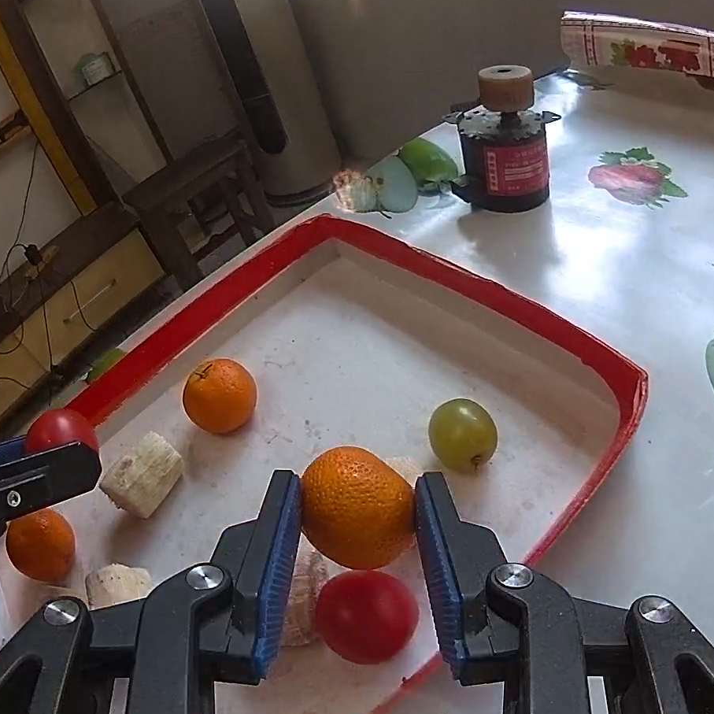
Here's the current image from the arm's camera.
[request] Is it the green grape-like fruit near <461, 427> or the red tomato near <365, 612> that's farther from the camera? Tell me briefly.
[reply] The green grape-like fruit lies farther out.
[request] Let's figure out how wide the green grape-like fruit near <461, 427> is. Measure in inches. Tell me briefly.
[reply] Approximately 1.0 inches.
